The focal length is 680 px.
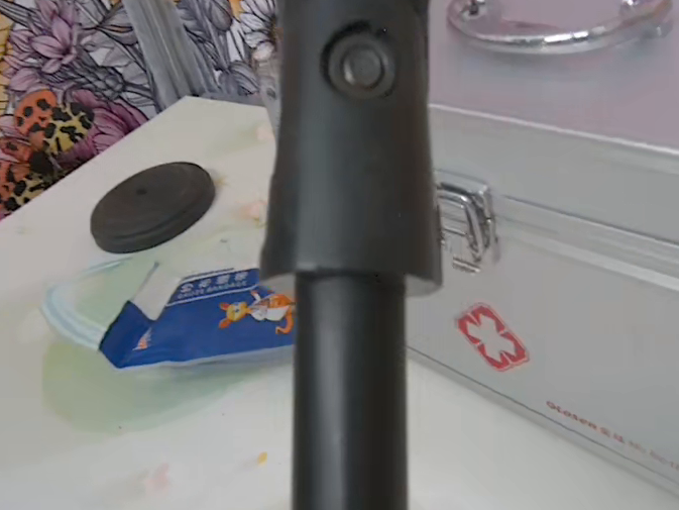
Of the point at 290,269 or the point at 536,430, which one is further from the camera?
the point at 536,430

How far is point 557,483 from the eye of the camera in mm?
313

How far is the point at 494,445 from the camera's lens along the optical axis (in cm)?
33.5

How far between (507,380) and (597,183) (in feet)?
0.428

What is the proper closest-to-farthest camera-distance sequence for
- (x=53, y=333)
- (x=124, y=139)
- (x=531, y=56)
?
(x=531, y=56) < (x=53, y=333) < (x=124, y=139)

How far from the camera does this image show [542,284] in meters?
0.276

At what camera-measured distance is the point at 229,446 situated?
0.380 m

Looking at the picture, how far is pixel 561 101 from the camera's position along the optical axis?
24.1 centimetres

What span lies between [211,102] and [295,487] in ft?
2.344

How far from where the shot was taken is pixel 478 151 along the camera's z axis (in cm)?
26.1

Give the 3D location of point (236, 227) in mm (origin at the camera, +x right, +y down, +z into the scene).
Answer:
(-83, -21, 549)

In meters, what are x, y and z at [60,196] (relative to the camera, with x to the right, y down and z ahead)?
(-0.281, -0.056, 0.683)

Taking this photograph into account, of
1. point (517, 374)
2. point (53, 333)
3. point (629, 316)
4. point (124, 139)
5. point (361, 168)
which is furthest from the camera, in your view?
point (124, 139)

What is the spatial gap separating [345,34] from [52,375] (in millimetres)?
435

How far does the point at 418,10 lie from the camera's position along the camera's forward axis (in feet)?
0.334

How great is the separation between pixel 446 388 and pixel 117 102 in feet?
1.903

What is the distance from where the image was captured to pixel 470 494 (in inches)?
12.61

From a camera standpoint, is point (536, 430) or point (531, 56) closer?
point (531, 56)

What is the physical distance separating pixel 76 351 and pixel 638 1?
1.336 feet

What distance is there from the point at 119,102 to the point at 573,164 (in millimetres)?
673

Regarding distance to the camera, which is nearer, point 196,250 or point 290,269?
point 290,269

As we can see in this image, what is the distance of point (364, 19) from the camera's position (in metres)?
0.097

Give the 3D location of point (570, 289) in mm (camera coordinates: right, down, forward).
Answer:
(91, 12, 265)
